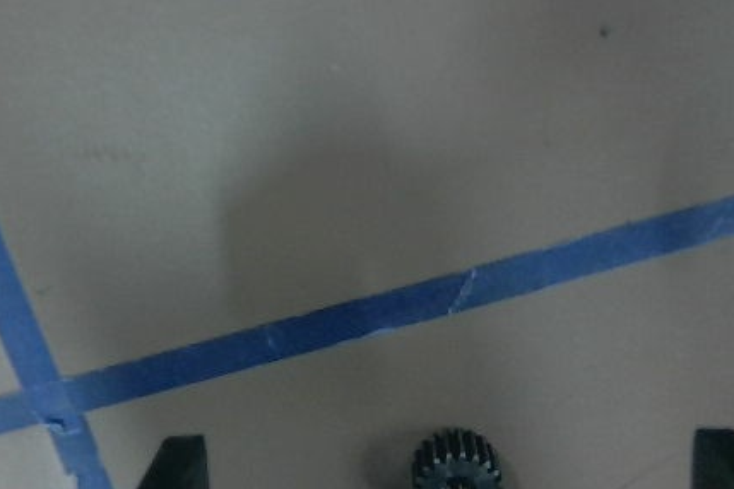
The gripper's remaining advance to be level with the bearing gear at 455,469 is 2.9 centimeters.
